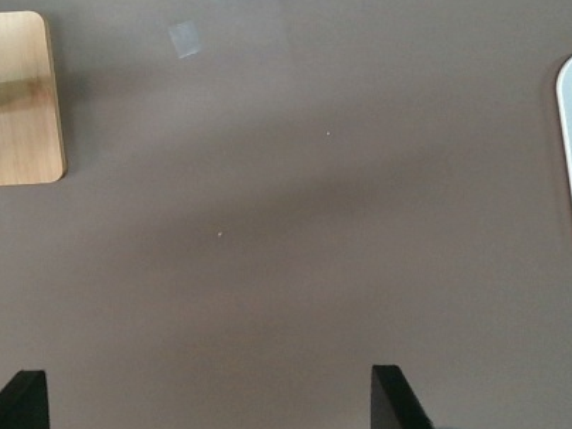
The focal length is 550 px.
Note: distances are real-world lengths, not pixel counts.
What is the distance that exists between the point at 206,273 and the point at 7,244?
0.201 m

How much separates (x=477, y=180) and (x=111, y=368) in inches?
16.74

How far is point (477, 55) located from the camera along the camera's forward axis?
1.710ft

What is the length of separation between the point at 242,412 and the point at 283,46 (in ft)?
1.279

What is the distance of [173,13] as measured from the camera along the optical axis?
0.484m

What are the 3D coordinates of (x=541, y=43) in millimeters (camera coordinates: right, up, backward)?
(241, 163, -523)

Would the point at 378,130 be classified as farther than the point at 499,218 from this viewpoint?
No

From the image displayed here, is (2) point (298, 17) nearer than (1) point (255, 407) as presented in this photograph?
Yes

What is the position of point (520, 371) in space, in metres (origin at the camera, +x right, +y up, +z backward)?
(0.253, -0.169, -0.624)

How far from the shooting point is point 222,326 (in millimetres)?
579

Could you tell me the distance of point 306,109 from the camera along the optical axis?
52.1cm

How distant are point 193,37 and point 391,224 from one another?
26.7cm

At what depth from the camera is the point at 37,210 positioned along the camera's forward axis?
526mm

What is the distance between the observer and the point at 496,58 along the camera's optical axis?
52.4 cm

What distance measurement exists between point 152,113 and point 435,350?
38.5cm

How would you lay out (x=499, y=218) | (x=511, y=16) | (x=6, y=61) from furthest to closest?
(x=499, y=218) > (x=511, y=16) > (x=6, y=61)

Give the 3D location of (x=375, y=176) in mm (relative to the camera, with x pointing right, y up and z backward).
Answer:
(88, 38, -546)

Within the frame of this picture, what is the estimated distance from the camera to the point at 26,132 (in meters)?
0.499

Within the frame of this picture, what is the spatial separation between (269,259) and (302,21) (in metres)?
0.235

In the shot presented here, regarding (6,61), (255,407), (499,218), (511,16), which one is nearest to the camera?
(6,61)

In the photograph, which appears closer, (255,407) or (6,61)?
(6,61)

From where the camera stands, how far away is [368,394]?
616mm

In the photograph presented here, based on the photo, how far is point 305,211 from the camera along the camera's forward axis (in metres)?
0.551
